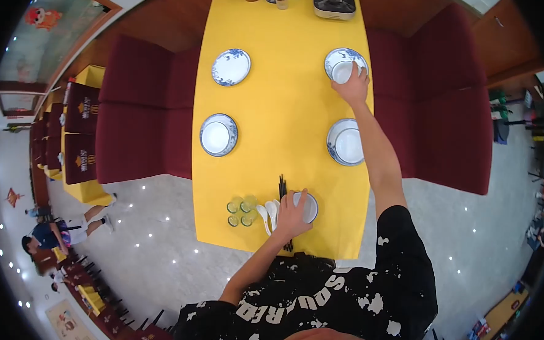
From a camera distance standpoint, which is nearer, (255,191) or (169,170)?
(255,191)

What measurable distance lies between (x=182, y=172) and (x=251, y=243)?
62.9 centimetres

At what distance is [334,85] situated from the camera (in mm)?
527

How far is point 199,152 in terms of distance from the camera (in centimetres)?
71.9

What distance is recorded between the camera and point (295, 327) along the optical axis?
0.185m

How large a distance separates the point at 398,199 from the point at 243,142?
536mm

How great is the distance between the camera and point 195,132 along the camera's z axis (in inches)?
28.02

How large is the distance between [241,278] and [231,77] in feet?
2.226

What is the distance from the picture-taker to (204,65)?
2.176 ft

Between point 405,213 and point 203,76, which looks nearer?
point 405,213

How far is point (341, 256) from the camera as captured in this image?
25.82 inches

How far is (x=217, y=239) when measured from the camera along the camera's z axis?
2.450ft

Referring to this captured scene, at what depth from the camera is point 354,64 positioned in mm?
480

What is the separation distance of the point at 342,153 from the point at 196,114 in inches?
22.36

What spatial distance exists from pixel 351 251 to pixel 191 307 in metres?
0.595

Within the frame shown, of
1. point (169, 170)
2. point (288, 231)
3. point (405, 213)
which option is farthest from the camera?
point (169, 170)

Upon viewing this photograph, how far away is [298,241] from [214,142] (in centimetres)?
48.5

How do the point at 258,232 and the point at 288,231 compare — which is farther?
the point at 258,232

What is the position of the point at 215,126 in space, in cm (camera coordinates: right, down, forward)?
(-20.2, -15.4, 63.7)

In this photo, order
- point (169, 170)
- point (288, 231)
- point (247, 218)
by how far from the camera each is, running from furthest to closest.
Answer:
point (169, 170)
point (247, 218)
point (288, 231)

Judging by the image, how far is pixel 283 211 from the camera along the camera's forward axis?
22.68 inches

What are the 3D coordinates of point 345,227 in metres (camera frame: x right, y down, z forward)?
(0.270, 0.216, 0.645)

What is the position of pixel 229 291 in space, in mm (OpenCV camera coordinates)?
(-108, 314, 405)
